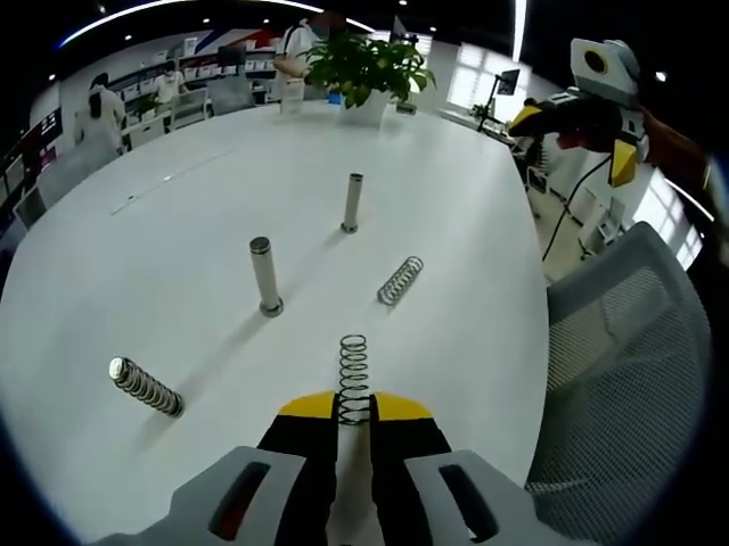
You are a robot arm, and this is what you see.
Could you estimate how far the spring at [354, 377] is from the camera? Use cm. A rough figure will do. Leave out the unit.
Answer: 14
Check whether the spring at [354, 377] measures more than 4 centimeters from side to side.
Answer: No.
